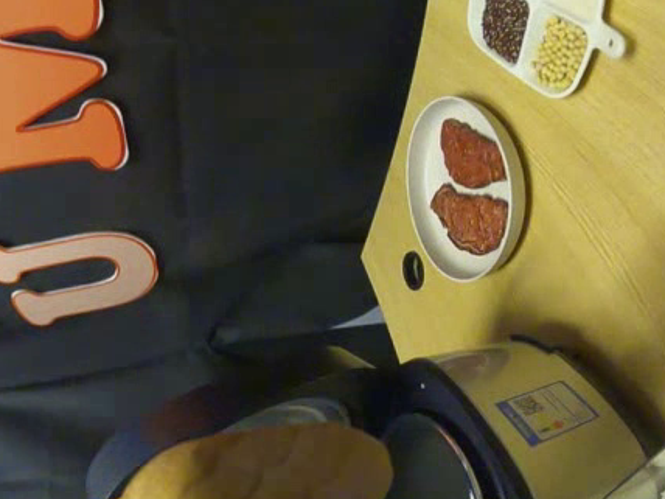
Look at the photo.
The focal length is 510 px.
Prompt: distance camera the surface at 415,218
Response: 61.8 centimetres.

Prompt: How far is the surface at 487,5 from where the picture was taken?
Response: 40.3 centimetres.

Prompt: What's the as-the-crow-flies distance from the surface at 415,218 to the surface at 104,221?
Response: 45.2 centimetres.

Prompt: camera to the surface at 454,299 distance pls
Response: 62.0 centimetres.

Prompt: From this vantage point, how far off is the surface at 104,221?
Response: 69.4 centimetres.

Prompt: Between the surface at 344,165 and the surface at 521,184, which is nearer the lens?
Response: The surface at 521,184.

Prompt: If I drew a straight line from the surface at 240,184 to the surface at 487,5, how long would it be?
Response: 46.3 centimetres.

